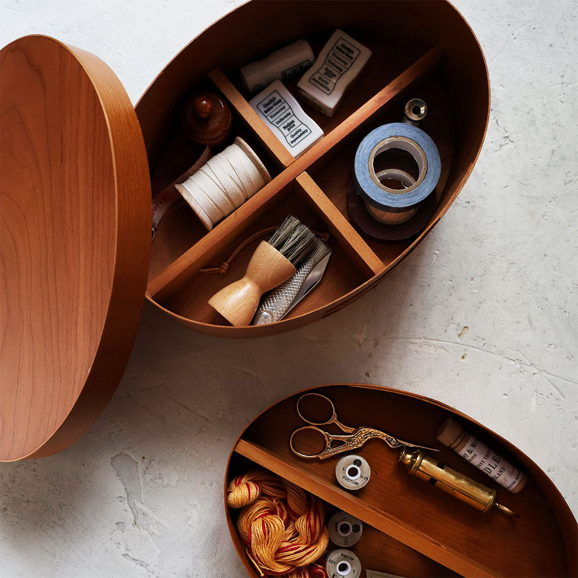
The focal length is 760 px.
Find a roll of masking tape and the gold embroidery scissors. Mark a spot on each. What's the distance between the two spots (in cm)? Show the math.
Roll of masking tape: pixel (403, 143), depth ≈ 47.2 cm
Gold embroidery scissors: pixel (347, 439), depth ≈ 48.3 cm
Gap across the image ≈ 18.8 cm
Depth gap = 48.3 - 47.2 = 1.1 cm
Distance = √(gap across the image² + depth gap²) = √(18.8² + 1.1²) = 18.8 cm
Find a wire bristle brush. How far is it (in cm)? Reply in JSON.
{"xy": [265, 271], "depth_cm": 46.7}
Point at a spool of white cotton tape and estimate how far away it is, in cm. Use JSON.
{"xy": [224, 183], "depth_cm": 46.3}
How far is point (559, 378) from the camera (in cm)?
51.8
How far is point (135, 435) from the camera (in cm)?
51.6
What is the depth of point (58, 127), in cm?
41.4
